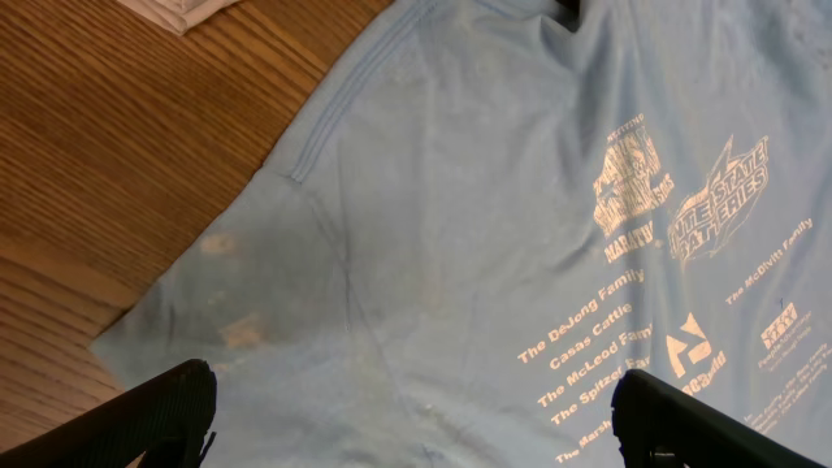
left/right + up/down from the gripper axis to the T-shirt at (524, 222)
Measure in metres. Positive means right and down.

+0.070, +0.041

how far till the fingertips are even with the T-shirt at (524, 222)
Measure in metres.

0.177

